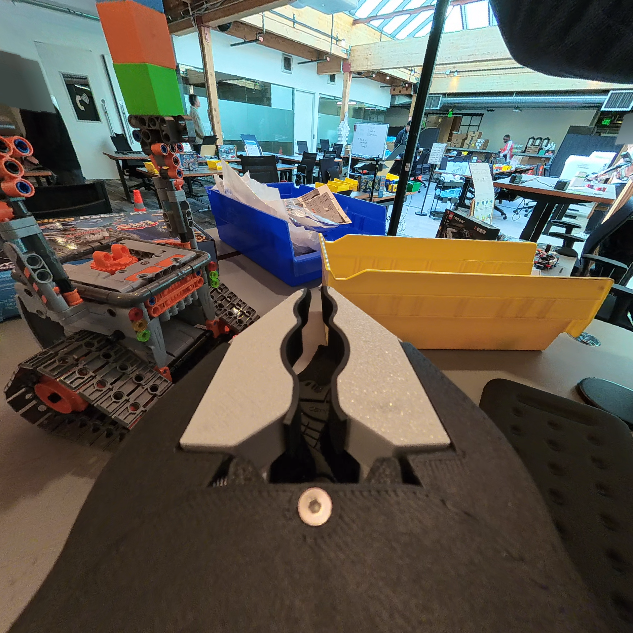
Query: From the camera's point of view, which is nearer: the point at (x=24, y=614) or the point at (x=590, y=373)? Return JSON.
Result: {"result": "point at (x=24, y=614)"}
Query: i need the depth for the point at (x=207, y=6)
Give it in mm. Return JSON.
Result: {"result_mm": 4713}
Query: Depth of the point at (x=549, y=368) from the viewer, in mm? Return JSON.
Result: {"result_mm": 303}
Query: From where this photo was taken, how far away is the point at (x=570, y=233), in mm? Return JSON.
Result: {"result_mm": 2633}
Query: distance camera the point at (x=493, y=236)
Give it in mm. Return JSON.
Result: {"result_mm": 1397}
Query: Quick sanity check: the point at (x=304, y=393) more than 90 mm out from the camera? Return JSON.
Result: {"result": true}
